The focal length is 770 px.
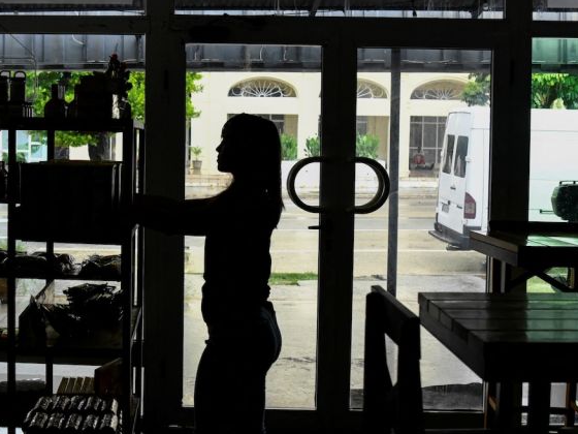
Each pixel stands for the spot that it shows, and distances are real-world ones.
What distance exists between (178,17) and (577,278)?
98.7 inches

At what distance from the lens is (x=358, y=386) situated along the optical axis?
4.68 metres

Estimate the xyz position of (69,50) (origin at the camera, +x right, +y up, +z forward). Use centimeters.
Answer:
(-127, 97, 430)

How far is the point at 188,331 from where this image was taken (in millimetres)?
4497

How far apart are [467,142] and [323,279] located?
116cm

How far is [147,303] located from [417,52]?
2129 mm

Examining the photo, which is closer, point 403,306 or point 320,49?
point 403,306

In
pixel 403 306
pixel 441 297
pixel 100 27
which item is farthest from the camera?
pixel 100 27

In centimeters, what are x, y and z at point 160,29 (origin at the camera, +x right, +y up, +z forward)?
(-73, 106, 426)

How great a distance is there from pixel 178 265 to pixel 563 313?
7.27ft

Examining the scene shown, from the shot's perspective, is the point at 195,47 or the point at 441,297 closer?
the point at 441,297

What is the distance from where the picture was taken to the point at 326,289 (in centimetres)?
456

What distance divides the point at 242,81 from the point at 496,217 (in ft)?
5.40

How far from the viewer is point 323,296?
4.57 m

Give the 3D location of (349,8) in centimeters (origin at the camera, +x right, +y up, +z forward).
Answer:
(34, 120, 447)

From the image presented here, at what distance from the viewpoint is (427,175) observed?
469 centimetres

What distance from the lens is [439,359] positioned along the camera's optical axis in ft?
16.0

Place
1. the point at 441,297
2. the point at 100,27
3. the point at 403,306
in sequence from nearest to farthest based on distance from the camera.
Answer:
the point at 403,306 < the point at 441,297 < the point at 100,27

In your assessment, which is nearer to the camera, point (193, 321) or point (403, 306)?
point (403, 306)

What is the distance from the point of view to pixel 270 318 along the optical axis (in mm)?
2982

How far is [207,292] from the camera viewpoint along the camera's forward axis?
2.85m

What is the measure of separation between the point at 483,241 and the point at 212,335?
5.71ft

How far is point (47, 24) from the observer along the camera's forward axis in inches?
166
